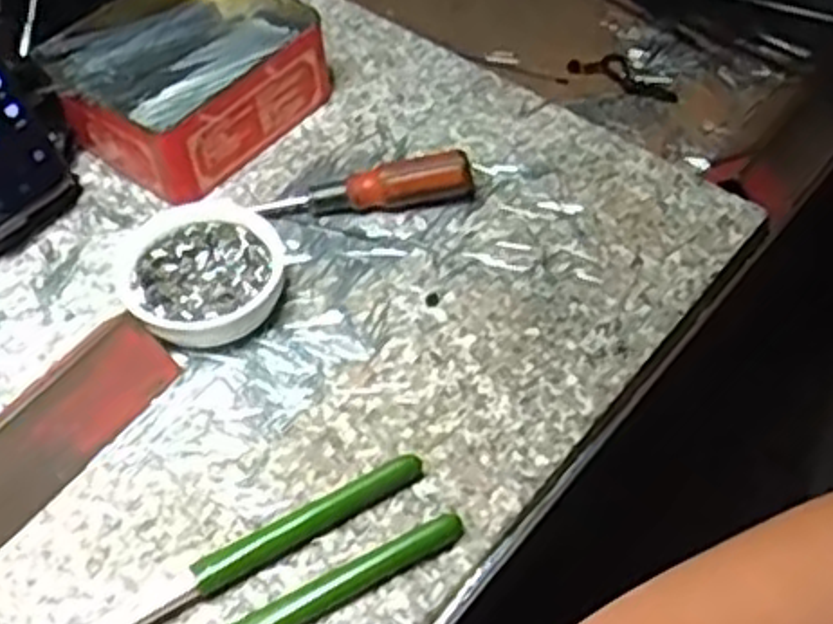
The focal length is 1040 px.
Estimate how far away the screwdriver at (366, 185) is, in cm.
51.6
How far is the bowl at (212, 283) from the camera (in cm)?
47.5
